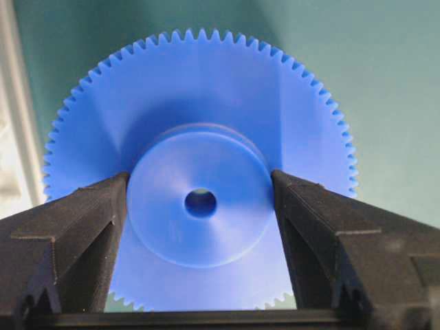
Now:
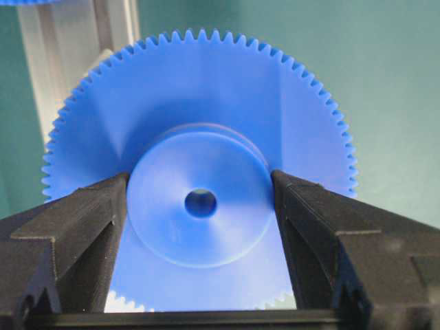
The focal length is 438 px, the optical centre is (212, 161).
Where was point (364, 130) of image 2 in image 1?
hidden
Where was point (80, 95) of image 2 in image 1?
moved
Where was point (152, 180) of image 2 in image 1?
moved
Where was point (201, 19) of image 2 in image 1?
[100, 49]
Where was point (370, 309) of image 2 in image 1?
on the gripper
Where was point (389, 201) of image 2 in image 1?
hidden
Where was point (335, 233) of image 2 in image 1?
on the gripper
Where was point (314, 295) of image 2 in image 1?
on the gripper
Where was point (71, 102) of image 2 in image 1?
moved
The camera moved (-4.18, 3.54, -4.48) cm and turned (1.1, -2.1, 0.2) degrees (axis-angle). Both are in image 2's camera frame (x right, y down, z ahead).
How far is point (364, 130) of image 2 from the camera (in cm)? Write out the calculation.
Match in image 1: hidden, so can't triangulate
Depth ≈ 28.9 cm
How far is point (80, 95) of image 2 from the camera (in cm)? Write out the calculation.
Match in image 1: it moved, so can't triangulate
Depth ≈ 16.5 cm
